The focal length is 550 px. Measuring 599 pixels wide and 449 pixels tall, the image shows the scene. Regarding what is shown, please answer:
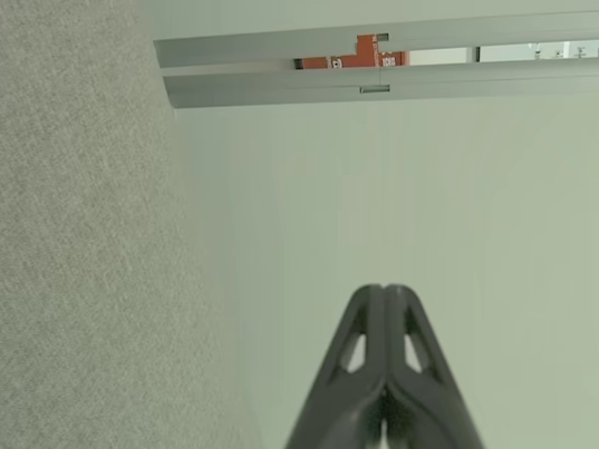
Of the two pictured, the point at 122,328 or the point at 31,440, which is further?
the point at 122,328

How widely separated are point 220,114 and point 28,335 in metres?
0.508

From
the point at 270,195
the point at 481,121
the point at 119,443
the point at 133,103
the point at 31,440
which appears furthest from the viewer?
the point at 270,195

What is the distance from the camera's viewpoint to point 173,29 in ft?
2.105

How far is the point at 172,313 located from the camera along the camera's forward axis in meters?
0.334

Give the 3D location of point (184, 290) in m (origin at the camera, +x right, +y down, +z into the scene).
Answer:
(-0.072, 0.042, 0.355)

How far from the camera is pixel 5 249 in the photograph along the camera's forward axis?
0.205 meters

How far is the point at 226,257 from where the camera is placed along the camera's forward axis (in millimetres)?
786

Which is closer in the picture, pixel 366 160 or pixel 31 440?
pixel 31 440

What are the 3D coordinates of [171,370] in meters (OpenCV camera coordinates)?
(-0.074, 0.086, 0.322)

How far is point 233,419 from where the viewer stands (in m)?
0.433

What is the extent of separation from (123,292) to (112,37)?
0.130 meters

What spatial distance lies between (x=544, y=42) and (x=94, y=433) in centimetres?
57.7

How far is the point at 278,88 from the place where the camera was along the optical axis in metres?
0.662

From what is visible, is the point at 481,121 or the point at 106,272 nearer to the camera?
the point at 106,272

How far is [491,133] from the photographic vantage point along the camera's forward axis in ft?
2.095

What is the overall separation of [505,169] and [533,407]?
44.1 centimetres

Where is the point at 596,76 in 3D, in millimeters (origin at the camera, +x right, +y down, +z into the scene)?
(335, -170, 590)

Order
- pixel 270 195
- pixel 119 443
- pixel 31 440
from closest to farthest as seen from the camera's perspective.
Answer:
pixel 31 440, pixel 119 443, pixel 270 195

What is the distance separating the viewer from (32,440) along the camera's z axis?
208 mm

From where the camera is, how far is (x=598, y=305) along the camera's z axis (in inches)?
28.72

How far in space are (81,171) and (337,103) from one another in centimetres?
44.0

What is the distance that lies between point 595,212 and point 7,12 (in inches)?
26.19
